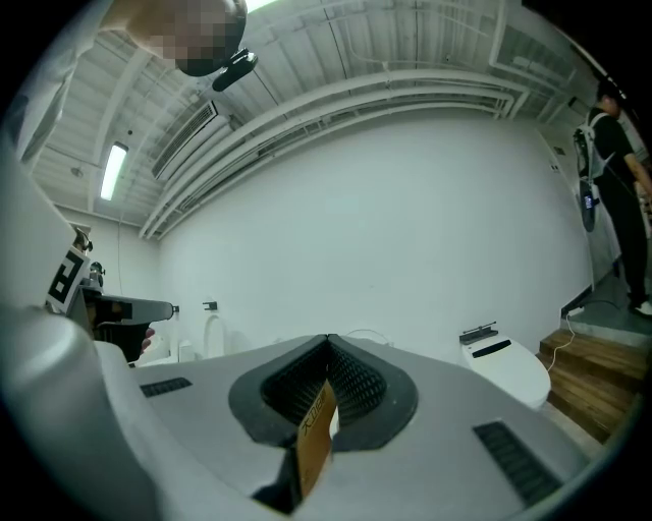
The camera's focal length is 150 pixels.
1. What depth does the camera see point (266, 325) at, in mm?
about 1273 millimetres
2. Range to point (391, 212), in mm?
about 1065 millimetres
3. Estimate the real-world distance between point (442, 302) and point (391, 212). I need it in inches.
about 29.2 inches
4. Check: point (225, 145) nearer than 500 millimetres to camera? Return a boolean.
false
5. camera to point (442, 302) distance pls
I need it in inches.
about 35.1 inches
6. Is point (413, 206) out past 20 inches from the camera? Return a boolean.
true
